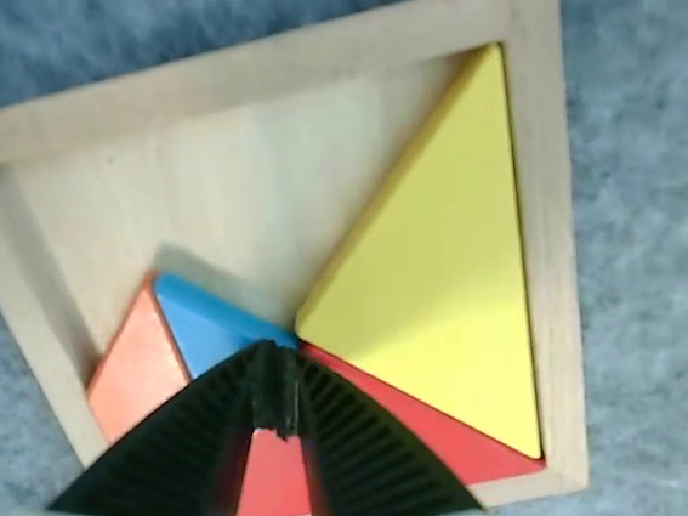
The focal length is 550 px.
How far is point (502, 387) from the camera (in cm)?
12.4
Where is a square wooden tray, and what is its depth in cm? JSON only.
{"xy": [276, 79], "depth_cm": 9.9}
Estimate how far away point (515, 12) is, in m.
0.094
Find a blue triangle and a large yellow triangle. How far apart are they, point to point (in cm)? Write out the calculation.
Blue triangle: at (209, 330), depth ≈ 11.7 cm
Large yellow triangle: at (445, 282), depth ≈ 11.3 cm
Difference across the image ≈ 5.1 cm
Depth difference = 11.7 − 11.3 = 0.4 cm
Straight-line distance = √(difference across the image² + depth difference²) = √(5.1² + 0.4²) = 5.1 cm
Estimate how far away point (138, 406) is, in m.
0.125
